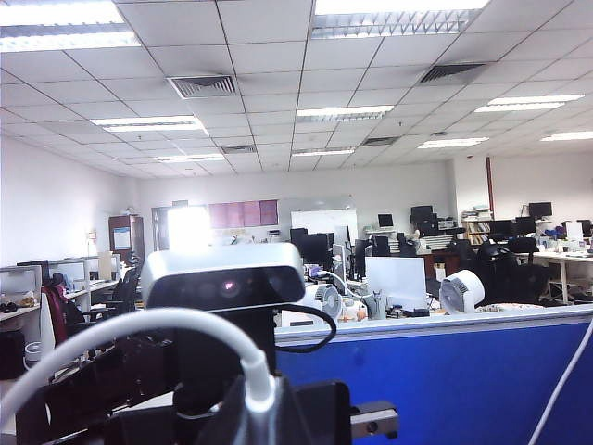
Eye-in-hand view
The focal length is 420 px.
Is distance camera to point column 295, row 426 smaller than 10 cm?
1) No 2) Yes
2)
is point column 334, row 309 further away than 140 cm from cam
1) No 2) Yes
2)
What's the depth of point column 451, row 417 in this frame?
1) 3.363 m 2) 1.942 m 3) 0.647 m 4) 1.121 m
3)
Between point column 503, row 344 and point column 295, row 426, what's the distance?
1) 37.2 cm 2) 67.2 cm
2)
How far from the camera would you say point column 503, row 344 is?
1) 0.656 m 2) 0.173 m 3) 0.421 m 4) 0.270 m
1)
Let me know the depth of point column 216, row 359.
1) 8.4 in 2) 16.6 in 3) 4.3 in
1)
